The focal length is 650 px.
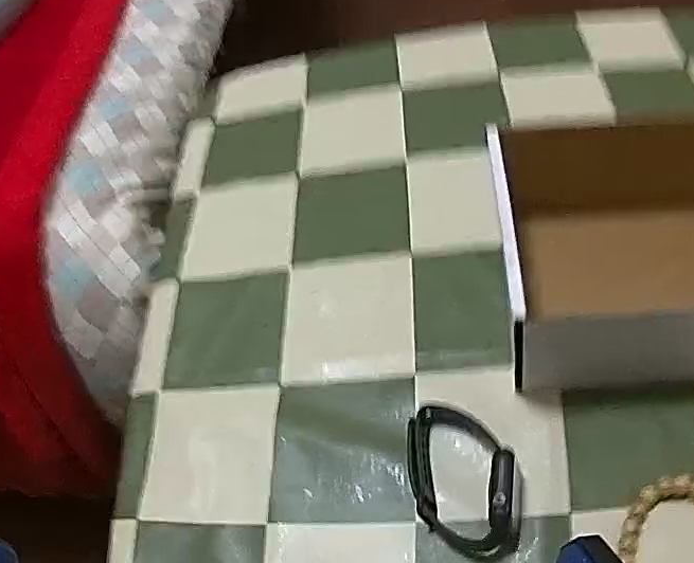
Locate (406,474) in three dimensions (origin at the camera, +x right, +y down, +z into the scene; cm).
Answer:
(3.0, 9.5, 31.1)

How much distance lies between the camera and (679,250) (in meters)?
0.345

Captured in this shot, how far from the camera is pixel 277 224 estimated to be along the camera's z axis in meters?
0.426

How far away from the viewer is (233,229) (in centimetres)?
43.3

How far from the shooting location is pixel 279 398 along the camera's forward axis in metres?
0.351

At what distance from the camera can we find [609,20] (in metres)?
0.480

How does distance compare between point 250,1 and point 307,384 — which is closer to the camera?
point 307,384

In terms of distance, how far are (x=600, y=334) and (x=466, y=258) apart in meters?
0.117

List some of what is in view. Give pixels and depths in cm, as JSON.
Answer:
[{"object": "open cardboard box", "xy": [681, 257], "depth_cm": 34.2}, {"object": "bed", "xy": [108, 140], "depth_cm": 50.7}, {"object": "black wristband", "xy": [463, 484], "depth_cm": 30.1}]

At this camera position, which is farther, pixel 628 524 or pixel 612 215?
pixel 612 215

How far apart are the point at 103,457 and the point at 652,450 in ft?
1.474

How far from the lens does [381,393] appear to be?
33.9 cm

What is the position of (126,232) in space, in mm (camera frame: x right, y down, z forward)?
(-161, -38, 460)

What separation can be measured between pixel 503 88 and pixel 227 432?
12.14 inches

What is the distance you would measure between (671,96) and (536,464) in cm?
29.0

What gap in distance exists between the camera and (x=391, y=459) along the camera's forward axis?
1.039 feet

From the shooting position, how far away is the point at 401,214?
1.336 ft

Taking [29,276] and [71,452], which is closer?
[29,276]
